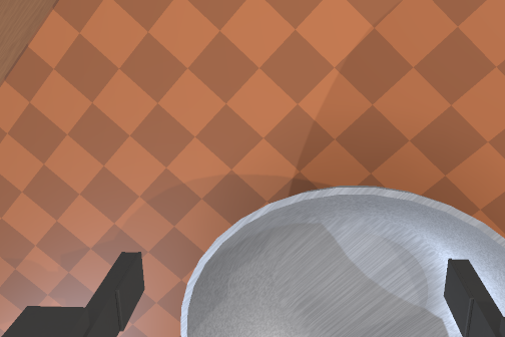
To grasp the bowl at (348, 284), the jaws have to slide right.
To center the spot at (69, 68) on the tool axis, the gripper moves 111 millimetres to the left and 49 millimetres up.
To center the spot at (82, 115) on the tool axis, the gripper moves 108 millimetres to the left and 25 millimetres up.
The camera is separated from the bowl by 242 millimetres.
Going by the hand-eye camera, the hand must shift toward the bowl down.
